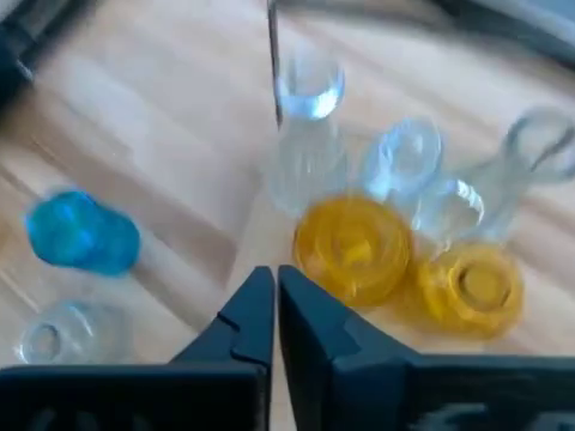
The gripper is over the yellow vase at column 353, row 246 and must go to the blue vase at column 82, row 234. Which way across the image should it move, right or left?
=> left
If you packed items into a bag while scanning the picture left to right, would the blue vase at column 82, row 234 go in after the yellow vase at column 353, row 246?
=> no
